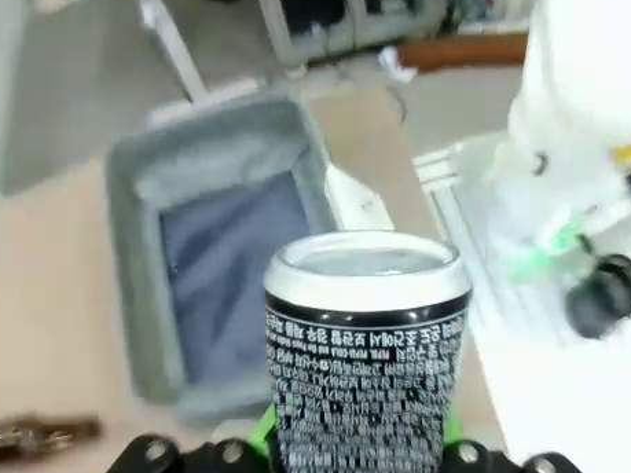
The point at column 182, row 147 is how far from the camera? 50.5 cm
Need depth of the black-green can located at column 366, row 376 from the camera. 9.2 cm
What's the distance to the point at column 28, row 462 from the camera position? 42.0 cm
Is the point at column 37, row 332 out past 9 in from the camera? yes
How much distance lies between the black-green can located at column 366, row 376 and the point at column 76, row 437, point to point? 44.7 cm
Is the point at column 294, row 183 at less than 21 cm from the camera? no
